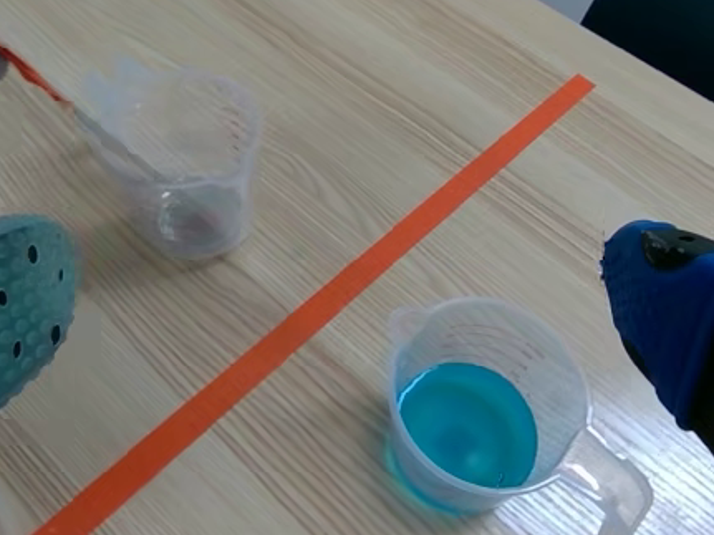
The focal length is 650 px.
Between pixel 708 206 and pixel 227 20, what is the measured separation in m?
0.42

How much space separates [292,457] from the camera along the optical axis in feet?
1.18

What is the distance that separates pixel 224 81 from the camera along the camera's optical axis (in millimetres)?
499

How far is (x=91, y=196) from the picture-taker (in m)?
0.44

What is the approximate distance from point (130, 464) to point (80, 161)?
8.56 inches

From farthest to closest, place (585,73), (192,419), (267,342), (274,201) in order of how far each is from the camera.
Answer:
(585,73) > (274,201) > (267,342) > (192,419)

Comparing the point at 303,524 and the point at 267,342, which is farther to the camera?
the point at 267,342

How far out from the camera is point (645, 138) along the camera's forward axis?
51.0cm

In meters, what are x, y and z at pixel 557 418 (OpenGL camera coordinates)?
(0.102, -0.077, -0.328)

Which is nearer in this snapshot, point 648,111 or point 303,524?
point 303,524

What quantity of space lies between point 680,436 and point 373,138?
290 mm

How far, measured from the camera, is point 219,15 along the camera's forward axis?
550 mm

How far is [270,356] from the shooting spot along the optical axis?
1.277 feet

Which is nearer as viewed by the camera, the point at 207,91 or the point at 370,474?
the point at 370,474

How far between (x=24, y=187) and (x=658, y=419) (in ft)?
1.42

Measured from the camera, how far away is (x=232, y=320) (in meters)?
0.40

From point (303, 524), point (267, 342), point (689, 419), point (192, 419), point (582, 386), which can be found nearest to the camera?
point (689, 419)

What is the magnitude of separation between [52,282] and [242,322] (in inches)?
11.68

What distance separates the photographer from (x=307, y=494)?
1.149 feet

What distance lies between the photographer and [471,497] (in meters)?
0.29

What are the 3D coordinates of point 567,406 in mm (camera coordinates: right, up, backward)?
(103, -68, -314)

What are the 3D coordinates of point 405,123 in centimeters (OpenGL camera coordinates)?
(3.8, 11.2, -49.9)

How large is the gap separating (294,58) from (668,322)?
0.48m
